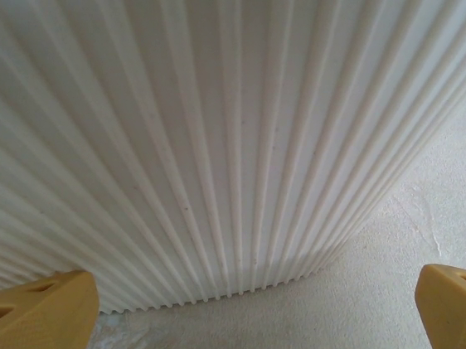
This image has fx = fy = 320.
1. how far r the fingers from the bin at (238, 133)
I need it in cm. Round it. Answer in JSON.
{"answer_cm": 5}
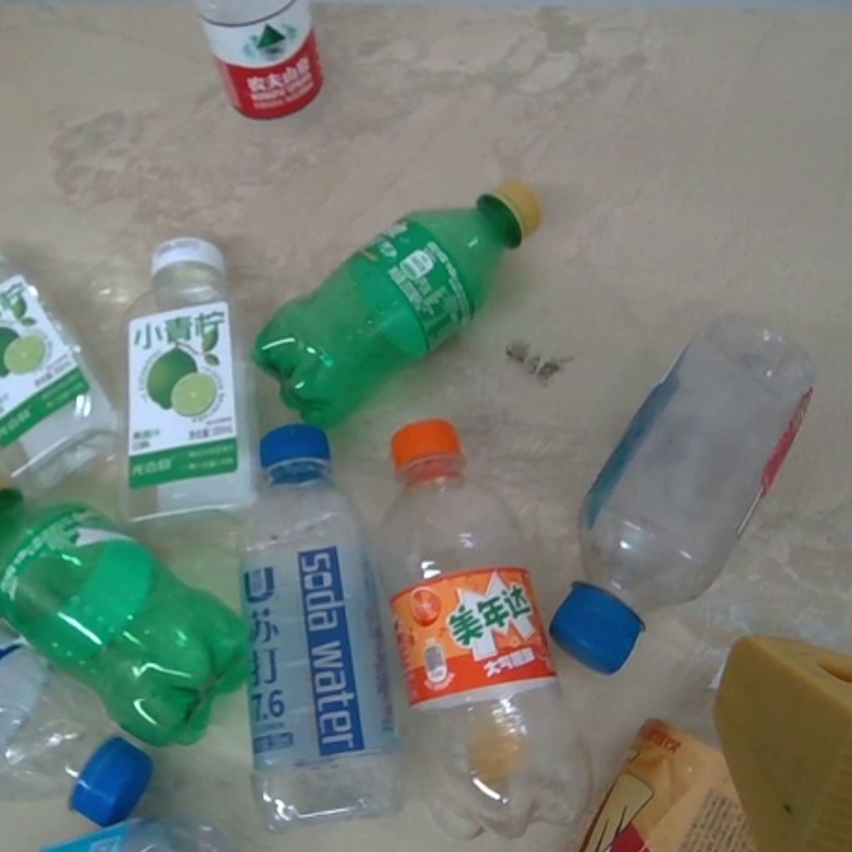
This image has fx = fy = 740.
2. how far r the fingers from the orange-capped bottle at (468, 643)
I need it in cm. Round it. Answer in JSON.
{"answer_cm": 18}
